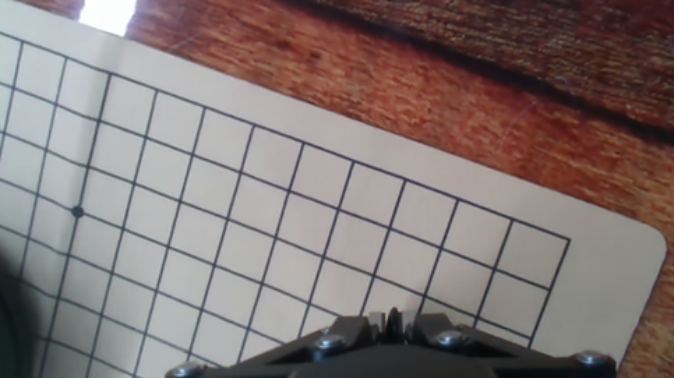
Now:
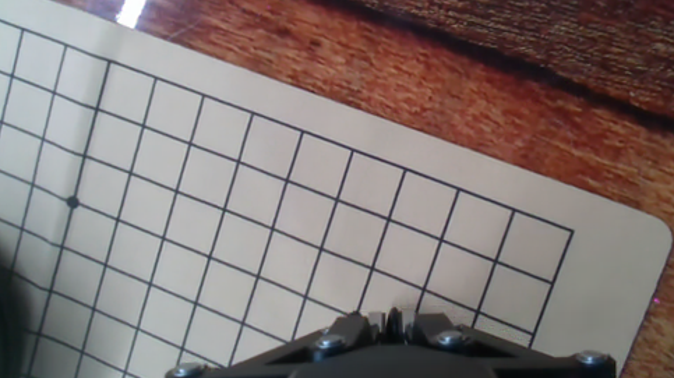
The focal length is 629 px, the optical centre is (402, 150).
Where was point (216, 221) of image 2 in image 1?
[220, 230]
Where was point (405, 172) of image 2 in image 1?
[405, 182]
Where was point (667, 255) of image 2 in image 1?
[662, 263]
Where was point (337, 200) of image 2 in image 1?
[338, 209]
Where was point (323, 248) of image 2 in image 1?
[325, 257]
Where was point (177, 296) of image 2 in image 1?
[183, 303]
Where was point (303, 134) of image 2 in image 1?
[304, 145]
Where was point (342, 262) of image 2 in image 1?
[344, 270]
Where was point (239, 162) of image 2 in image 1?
[241, 173]
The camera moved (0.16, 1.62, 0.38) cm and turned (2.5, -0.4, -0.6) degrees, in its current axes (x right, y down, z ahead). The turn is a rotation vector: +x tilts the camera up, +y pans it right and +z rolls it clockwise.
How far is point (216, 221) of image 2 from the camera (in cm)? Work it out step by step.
In image 1: (220, 230)
Lens distortion: small
Without the rotation = (220, 230) rotated by (-2.5, 0.4, 0.6) degrees = (223, 256)
Disparity in y = 256 - 221 = 35 px
Pixels from centre = 256 - 150 = 106 px
Depth = (focal length * move down - pixels from centre * move ahead) / disparity = (629 * 1.62 - 106 * 0.38) / 35 = (1018.98 - 40.28) / 35 = 978.7 / 35 = 28.0 cm
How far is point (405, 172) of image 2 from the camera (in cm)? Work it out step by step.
In image 1: (405, 182)
Lens distortion: small
Without the rotation = (405, 182) rotated by (-2.5, 0.4, 0.6) degrees = (409, 210)
Disparity in y = 210 - 172 = 38 px
Pixels from centre = 210 - 150 = 60 px
Depth = (focal length * move down - pixels from centre * move ahead) / disparity = (629 * 1.62 - 60 * 0.38) / 38 = (1018.98 - 22.8) / 38 = 996.18 / 38 = 26.2 cm
